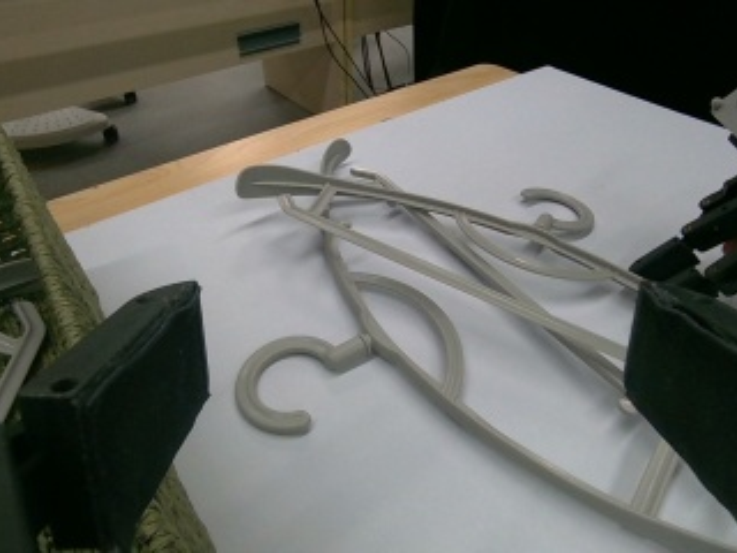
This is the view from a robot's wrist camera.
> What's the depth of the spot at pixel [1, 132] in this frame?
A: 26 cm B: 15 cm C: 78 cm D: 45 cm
A
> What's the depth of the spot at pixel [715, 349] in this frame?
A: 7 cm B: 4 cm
A
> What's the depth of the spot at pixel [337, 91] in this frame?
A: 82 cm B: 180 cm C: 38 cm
B
